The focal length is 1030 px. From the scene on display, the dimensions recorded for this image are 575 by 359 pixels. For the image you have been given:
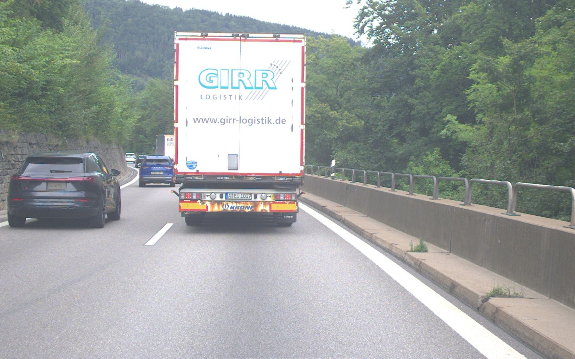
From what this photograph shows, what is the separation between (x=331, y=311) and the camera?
10.4 m

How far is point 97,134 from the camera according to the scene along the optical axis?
48705 mm

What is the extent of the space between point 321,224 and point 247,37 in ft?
19.4

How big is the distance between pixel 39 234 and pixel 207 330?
1134 centimetres

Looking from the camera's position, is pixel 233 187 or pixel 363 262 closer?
pixel 363 262

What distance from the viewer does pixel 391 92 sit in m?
60.7

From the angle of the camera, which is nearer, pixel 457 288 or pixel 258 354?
pixel 258 354

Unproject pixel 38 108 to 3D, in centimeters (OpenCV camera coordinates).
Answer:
(-805, -219, 3339)

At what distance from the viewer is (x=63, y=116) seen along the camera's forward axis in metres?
38.3

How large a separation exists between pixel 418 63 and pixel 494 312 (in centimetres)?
4965

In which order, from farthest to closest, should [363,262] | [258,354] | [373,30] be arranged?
[373,30] → [363,262] → [258,354]

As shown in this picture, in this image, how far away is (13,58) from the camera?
2881 cm

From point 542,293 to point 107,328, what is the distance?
14.8 ft

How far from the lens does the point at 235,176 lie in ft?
63.4

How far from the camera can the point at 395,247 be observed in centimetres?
1690

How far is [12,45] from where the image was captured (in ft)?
97.3

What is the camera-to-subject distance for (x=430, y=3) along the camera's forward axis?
56079mm

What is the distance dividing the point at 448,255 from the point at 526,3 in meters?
36.6

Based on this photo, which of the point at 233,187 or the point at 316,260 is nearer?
the point at 316,260

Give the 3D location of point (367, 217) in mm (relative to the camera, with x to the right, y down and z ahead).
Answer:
(1989, 985, 24768)

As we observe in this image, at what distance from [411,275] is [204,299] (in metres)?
3.46

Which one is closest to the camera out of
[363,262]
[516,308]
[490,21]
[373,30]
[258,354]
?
[258,354]

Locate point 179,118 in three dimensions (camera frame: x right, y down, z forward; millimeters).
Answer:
(-1980, -1073, 19137)
